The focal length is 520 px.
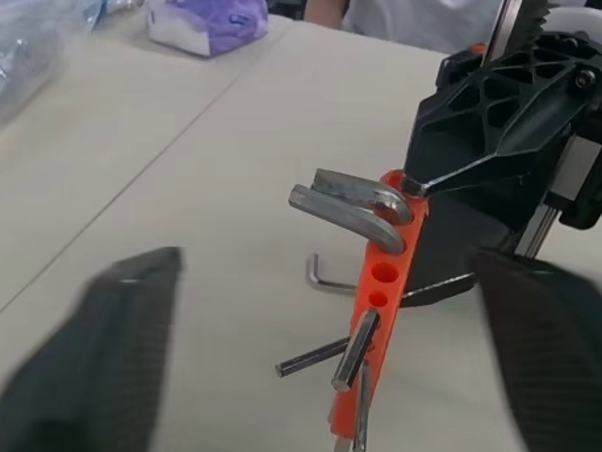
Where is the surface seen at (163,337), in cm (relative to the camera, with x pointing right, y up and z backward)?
(-2.3, -1.8, -8.5)

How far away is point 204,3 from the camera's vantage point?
21.52 inches

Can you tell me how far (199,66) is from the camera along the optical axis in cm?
53.1

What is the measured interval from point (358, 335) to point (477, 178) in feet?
0.13

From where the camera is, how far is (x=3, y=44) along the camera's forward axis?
40.7 cm

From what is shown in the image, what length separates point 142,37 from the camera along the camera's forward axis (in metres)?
0.57

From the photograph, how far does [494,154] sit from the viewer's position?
103 mm

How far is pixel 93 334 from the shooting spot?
0.07 m

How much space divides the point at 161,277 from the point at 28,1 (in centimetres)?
48.5

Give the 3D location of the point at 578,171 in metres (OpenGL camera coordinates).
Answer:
(0.073, 0.014, -0.138)

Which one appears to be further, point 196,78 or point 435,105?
point 196,78

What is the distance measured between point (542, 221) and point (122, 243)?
9.57 inches

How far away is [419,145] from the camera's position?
107 millimetres

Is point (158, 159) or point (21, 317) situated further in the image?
point (158, 159)

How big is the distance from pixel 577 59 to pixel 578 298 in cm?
8.0

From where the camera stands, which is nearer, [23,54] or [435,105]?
[435,105]

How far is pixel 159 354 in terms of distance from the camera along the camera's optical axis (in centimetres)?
8.1

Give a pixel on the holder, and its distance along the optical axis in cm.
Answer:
(380,298), 9.9 cm
